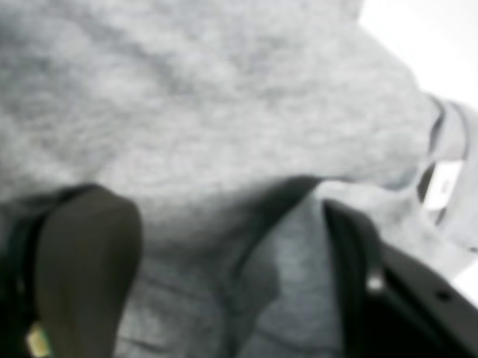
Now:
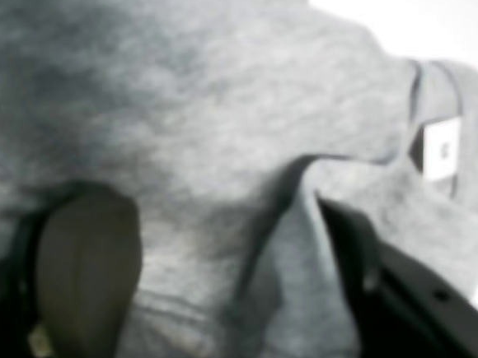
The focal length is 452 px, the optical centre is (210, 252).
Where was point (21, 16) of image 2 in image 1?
out of view
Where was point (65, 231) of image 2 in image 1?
moved
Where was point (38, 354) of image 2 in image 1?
on the gripper
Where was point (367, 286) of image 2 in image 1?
on the gripper
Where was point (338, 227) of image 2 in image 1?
on the gripper
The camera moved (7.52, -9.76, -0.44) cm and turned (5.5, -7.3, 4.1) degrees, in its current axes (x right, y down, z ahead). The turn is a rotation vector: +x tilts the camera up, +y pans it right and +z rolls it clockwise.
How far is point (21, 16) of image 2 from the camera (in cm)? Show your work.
Same point in image 1: out of view, so can't triangulate
Depth by eye ≈ 8.3 cm
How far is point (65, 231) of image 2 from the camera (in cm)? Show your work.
Same point in image 1: it moved, so can't triangulate
Depth by eye ≈ 8.3 cm
